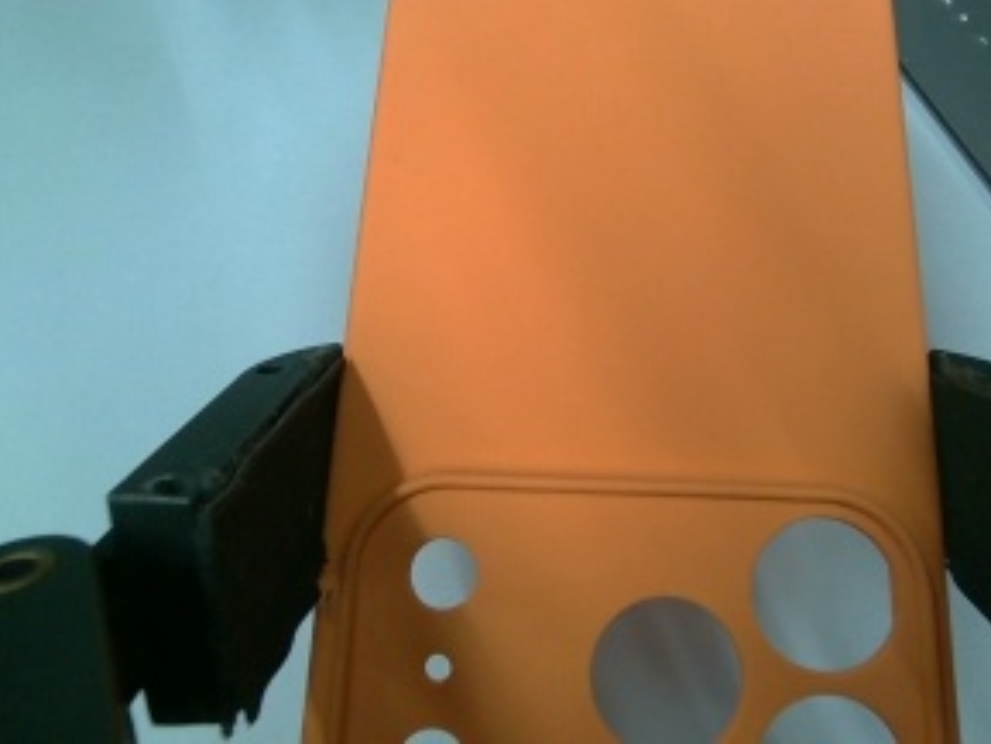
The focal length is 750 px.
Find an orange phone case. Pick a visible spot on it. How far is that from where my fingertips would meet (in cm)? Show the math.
Where the fingertips would meet: at (613, 376), depth ~ 11.2 cm
Orange phone case: at (639, 378), depth ~ 8.2 cm
Ahead = object depth - fingertip depth = 8.2 - 11.2 = -3.0 cm
Right of the fingertips ~ 0.1 cm
Down from the fingertips ~ -0.1 cm
Straight-line distance = sqrt(ahead**2 + right**2 + down**2) = sqrt((-3.0)**2 + 0.1**2 + (-0.1)**2) = 3.0 cm
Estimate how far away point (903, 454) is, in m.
0.081
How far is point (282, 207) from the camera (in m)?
0.172
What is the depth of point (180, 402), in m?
0.157
